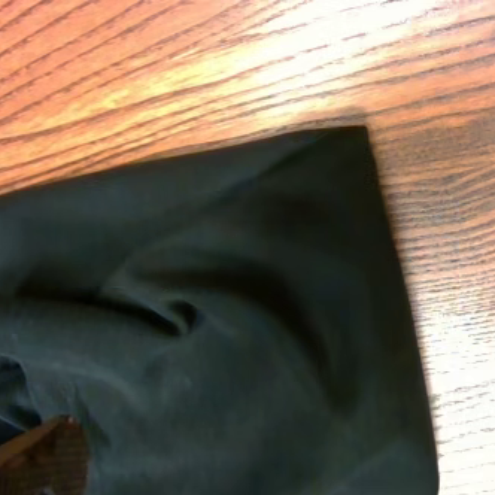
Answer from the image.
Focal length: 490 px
Relative to my fingers, the black fabric seen at (158, 298) is on my left.
The distance from the camera to the black fabric seen at (158, 298) comes out to 0.21 m.
